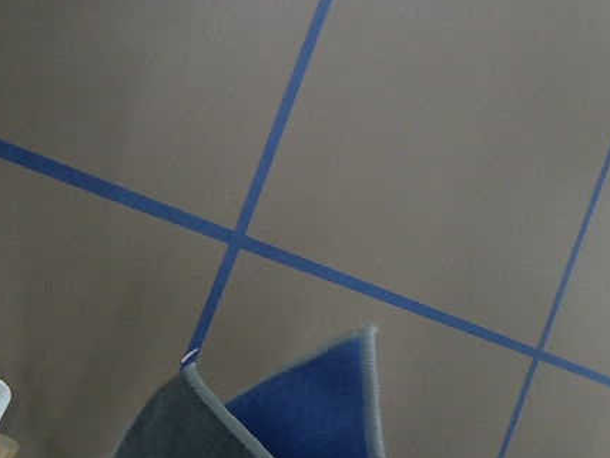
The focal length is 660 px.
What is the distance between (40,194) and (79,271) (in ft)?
0.180

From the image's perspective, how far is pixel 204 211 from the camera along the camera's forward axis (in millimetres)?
455

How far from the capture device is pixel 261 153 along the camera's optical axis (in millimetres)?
474

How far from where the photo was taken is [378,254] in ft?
1.827

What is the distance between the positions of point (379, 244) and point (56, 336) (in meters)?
0.269

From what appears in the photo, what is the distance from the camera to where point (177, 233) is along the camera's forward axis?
44.6cm

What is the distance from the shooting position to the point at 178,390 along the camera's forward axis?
0.301 meters

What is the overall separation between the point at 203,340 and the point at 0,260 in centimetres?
15.3

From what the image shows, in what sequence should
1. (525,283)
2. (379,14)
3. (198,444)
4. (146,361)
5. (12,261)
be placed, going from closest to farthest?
(198,444), (12,261), (146,361), (379,14), (525,283)

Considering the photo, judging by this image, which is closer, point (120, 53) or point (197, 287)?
point (120, 53)

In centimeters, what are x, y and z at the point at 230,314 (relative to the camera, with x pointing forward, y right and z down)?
(48.2, -5.5, 6.2)

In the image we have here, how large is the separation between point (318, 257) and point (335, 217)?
3.4cm

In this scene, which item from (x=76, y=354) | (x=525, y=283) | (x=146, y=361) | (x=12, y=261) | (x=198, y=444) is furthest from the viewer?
(x=525, y=283)

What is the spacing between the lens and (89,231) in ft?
1.347

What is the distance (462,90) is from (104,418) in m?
0.392

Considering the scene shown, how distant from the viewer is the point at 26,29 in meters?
0.369

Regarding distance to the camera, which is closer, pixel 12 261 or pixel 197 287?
pixel 12 261

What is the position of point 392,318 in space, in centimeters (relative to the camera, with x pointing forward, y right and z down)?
(57.9, 7.5, 7.7)

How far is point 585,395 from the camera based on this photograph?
77.4 centimetres

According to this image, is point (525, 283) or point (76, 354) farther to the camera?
point (525, 283)

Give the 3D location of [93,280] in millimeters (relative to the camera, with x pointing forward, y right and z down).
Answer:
(418, -136, 33)

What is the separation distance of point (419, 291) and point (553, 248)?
18.6 centimetres

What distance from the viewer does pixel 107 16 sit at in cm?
39.4
